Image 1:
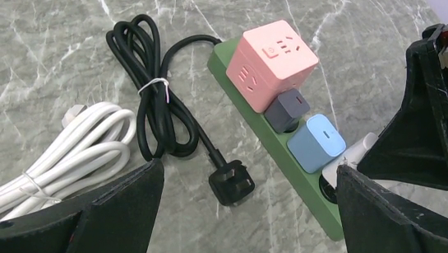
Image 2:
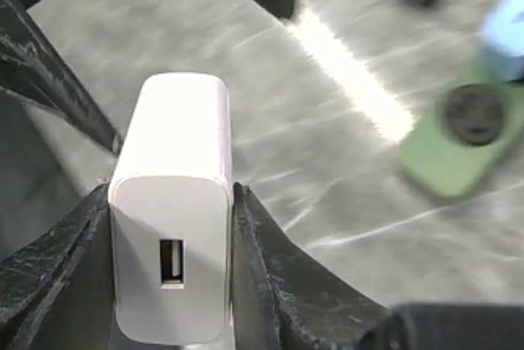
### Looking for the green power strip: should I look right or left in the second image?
right

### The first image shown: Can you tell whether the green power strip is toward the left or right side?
right

